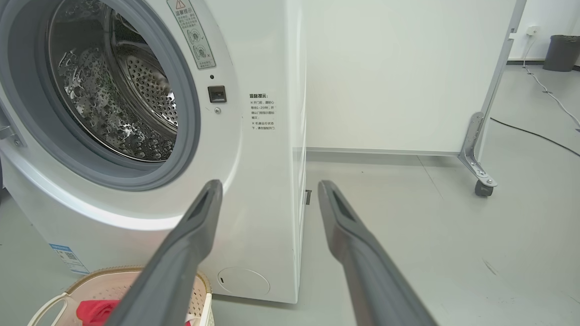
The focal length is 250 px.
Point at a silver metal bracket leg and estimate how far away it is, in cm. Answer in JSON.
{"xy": [485, 185], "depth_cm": 75.1}
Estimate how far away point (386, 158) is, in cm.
102.9
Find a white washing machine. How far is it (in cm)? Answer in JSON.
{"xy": [139, 78], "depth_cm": 71.3}
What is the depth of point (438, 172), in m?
0.913
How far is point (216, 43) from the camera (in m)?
0.277
